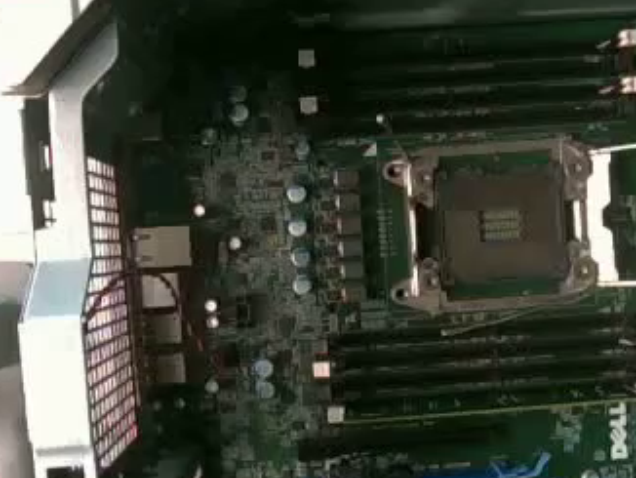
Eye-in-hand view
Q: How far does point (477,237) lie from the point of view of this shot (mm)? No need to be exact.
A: 348
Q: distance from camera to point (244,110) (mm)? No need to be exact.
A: 346
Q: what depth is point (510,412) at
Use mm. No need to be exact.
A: 349
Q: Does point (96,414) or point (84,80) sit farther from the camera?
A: point (96,414)
